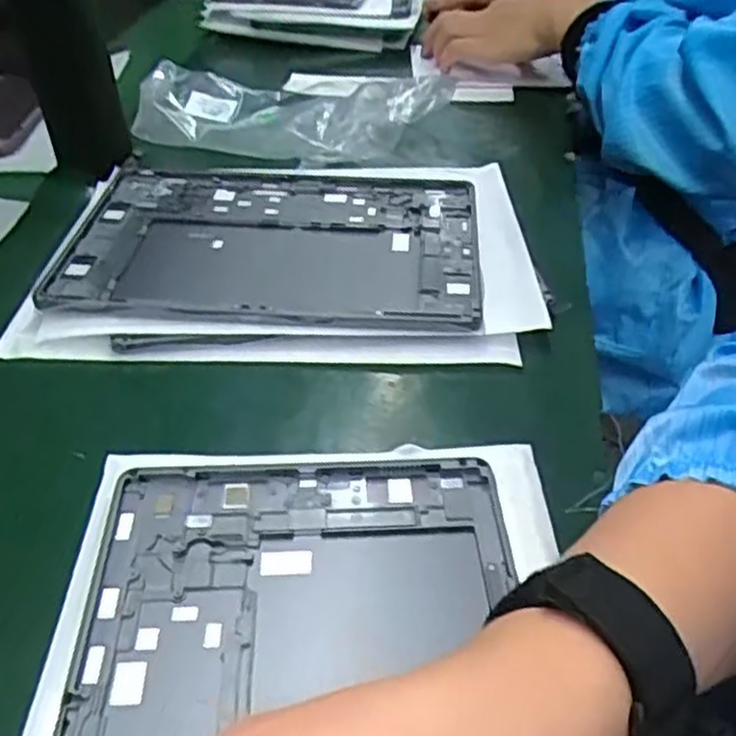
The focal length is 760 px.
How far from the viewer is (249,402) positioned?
393 mm

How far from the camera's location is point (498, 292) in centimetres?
62.6

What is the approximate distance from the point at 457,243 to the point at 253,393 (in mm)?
178

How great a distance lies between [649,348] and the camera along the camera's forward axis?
771 mm

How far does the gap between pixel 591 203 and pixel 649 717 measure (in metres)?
0.621

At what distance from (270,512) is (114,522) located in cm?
6.7

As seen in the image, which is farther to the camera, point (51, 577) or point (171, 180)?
point (171, 180)

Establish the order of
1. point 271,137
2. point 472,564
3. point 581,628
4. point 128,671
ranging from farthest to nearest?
point 271,137 > point 472,564 > point 128,671 > point 581,628

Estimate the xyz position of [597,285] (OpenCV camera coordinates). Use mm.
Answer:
(228, -82, 750)

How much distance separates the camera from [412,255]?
1.584ft

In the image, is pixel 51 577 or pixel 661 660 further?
pixel 51 577

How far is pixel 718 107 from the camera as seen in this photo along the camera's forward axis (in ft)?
1.639

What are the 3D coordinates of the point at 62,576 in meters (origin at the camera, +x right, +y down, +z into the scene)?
(-0.126, 0.086, 0.311)

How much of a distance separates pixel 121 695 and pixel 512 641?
14.5cm

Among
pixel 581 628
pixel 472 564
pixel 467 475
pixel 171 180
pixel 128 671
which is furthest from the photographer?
pixel 171 180

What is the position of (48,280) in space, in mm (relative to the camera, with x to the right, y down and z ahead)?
(-190, -52, 450)

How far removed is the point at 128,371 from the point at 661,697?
30.8cm

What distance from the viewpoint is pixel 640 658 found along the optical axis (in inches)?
8.06

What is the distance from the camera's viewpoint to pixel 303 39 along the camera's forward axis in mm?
840

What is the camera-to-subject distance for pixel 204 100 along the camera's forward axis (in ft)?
2.136

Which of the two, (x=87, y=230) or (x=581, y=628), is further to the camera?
(x=87, y=230)

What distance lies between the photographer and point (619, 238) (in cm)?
73.3

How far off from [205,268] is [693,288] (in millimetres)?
514
